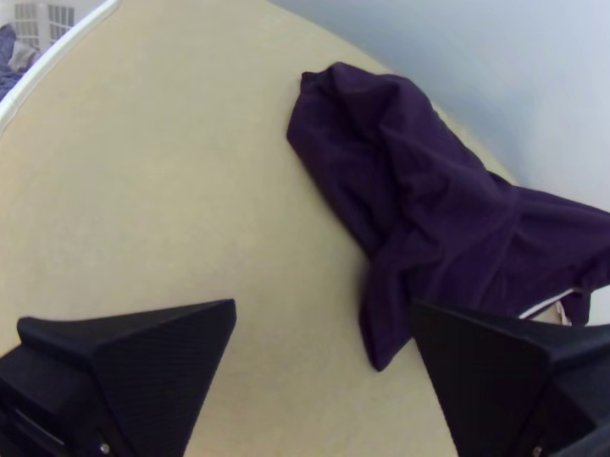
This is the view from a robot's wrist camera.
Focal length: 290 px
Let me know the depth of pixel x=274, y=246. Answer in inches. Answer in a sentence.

The picture puts pixel x=274, y=246 at a depth of 9.8 inches.

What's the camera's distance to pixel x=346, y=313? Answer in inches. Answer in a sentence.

From where the picture was taken, pixel x=346, y=313 is about 10.2 inches away.

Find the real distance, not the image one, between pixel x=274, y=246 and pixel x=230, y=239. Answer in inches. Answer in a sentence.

The vector from pixel x=274, y=246 to pixel x=230, y=239 has a length of 1.5 inches.

